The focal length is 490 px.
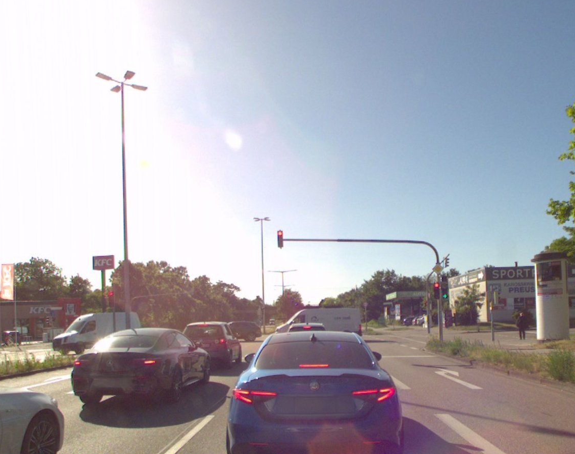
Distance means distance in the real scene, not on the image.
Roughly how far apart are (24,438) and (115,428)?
2.60 m

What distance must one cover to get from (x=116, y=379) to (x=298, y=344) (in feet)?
16.4

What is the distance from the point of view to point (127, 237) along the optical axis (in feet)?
88.0

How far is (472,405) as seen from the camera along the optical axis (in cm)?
829

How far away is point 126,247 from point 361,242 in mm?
12333

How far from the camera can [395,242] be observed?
25.0 m

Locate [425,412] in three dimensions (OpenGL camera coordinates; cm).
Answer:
(228, -299, -765)

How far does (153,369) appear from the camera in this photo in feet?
28.1

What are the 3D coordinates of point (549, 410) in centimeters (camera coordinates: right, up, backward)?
(436, -299, -763)

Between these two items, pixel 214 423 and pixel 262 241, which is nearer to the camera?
pixel 214 423

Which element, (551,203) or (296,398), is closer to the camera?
(296,398)

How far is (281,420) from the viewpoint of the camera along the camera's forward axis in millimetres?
4432

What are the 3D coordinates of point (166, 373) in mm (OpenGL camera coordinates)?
(-2150, -2582, -8581)

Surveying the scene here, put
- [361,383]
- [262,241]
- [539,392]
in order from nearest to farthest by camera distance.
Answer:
1. [361,383]
2. [539,392]
3. [262,241]

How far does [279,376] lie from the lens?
14.9 ft

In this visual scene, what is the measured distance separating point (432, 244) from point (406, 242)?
1328mm

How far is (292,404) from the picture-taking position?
14.8ft

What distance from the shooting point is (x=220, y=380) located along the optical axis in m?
12.5

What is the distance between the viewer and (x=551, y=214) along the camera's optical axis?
25.4 meters

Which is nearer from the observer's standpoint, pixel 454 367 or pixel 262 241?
pixel 454 367

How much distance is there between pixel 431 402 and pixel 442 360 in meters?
9.96

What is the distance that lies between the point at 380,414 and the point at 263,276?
57.7m

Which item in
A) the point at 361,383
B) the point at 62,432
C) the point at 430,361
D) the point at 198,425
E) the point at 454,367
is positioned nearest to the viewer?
the point at 361,383
